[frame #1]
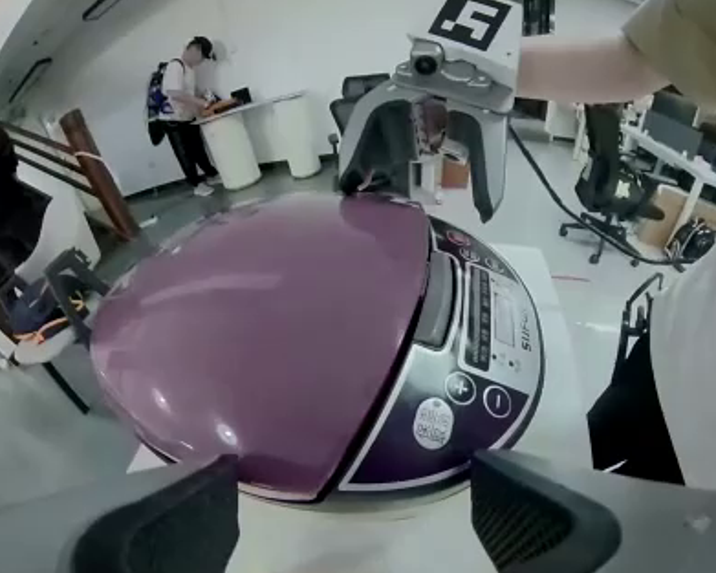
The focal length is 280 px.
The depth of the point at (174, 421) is 9.9 centimetres.
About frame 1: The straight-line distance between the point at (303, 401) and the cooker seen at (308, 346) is 2.5 centimetres.
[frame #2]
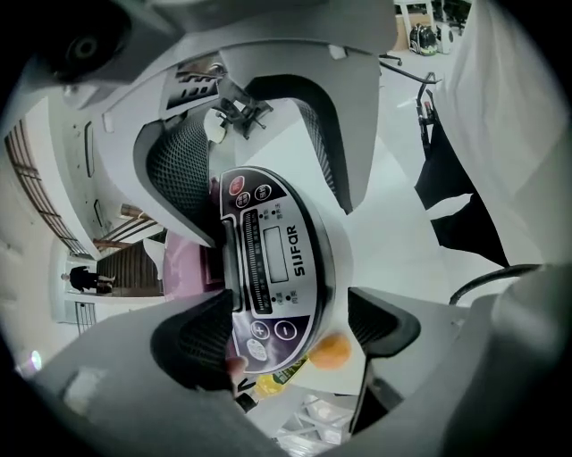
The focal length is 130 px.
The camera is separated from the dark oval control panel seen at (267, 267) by 9.4 centimetres.
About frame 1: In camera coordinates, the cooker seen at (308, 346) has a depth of 11.9 centimetres.
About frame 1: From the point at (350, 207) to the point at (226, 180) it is 291.6 centimetres.
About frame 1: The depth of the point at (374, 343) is 12.2 centimetres.
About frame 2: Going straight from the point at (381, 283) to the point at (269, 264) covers 24.2 centimetres.
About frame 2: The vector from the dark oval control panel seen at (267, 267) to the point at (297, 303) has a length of 3.2 centimetres.
